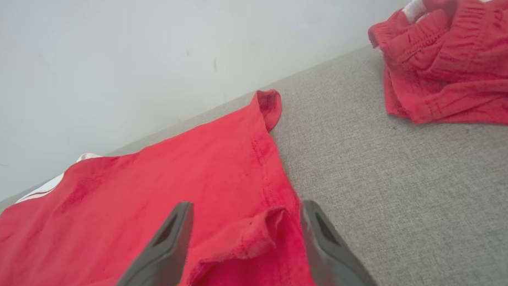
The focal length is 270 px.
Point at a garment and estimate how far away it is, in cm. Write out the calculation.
Location: (499, 61)
Edges: (488, 0), (488, 122)
Apparent span = 122 - 0 = 122 px
Physical span ≈ 6.5 cm
Distance from the camera = focal length × physical span / apparent span = 270 × 6.5 / 122 = 14.4 cm
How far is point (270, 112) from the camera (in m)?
0.241
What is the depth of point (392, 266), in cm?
12.5
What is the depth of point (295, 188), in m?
0.174
